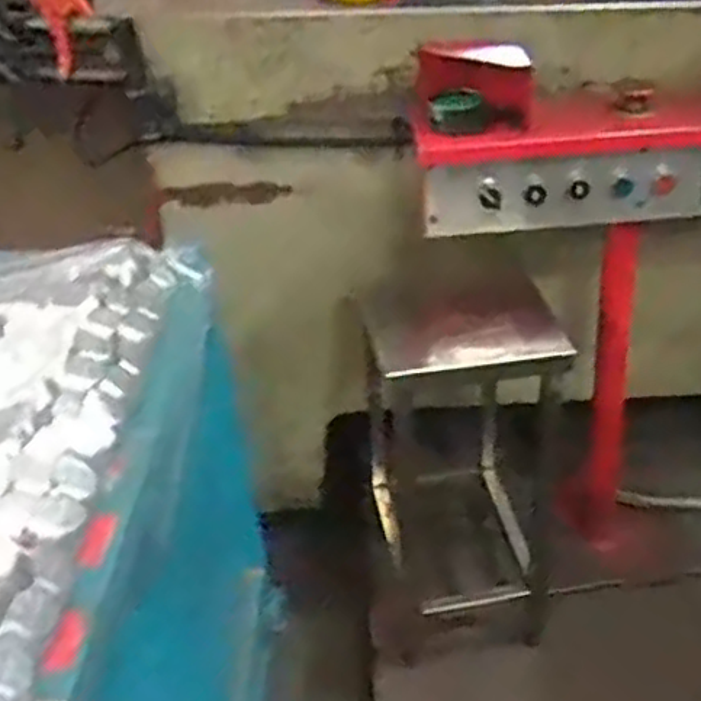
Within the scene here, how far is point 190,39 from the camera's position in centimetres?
119.8

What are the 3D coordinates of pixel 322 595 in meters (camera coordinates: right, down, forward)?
(-0.048, 0.436, 1.572)

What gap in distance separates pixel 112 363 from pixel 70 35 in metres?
0.42

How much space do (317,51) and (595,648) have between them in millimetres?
969

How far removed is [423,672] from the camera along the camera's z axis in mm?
1359

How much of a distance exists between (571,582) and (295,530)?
498mm

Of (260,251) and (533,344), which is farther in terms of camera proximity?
(260,251)

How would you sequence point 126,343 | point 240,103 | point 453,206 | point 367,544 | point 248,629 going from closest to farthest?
point 126,343, point 453,206, point 240,103, point 248,629, point 367,544

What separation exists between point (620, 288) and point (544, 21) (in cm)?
38.6

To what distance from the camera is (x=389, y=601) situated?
1.49 metres

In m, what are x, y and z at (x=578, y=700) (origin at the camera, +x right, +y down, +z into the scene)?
(0.355, 0.547, 1.327)

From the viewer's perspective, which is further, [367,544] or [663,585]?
[367,544]

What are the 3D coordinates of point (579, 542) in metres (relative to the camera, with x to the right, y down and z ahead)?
(0.375, 0.314, 1.406)

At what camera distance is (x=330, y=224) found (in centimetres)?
135.3

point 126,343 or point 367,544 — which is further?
point 367,544

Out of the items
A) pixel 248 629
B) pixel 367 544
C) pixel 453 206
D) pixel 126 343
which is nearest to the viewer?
pixel 126 343

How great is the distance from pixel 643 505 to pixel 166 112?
956 millimetres

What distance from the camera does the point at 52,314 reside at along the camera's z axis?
103.3cm

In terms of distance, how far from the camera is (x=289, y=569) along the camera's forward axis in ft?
5.13

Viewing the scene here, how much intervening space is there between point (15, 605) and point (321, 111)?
30.70 inches

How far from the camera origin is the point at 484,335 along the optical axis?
110.4 cm

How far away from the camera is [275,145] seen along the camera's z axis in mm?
1287

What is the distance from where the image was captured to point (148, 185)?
1.33 meters
